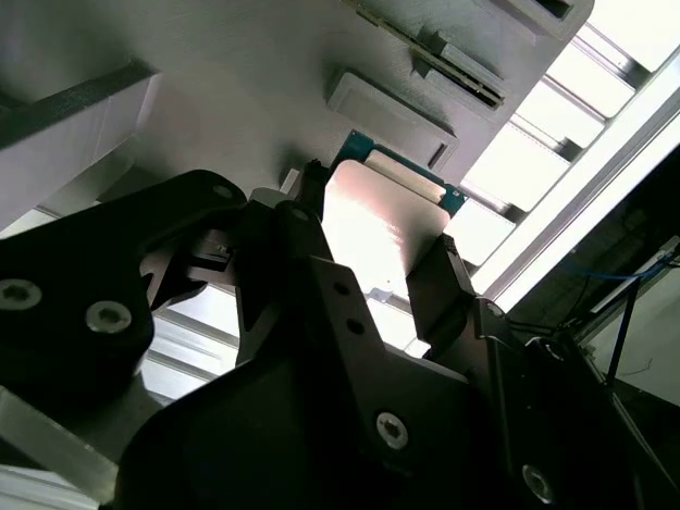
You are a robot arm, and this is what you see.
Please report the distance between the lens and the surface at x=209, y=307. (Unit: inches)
Depth: 10.0 inches.
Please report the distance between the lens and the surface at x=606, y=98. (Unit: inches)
Depth: 7.6 inches.
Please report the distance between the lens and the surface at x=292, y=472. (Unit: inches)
Depth: 2.3 inches.
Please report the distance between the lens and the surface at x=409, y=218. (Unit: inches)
Depth: 5.8 inches.
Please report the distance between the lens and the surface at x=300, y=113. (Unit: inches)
Depth: 7.5 inches.
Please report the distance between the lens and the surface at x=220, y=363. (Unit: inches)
Depth: 10.9 inches.
